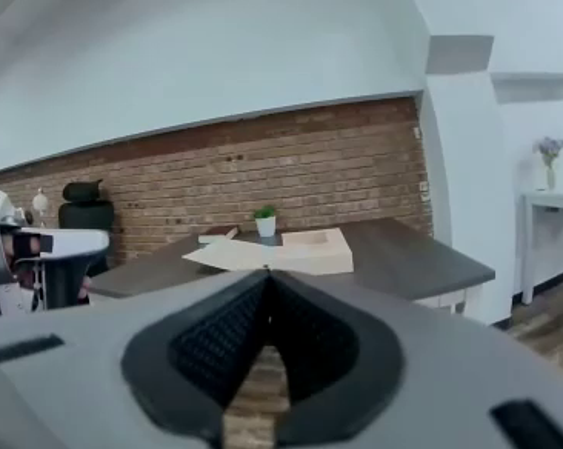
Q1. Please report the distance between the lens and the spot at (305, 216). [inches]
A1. Approximately 52.2 in

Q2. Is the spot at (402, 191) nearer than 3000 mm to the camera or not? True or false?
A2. True

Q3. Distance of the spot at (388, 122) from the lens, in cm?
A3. Approximately 116.1 cm

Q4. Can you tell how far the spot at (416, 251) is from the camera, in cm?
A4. Approximately 73.2 cm

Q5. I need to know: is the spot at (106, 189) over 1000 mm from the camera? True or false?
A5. True

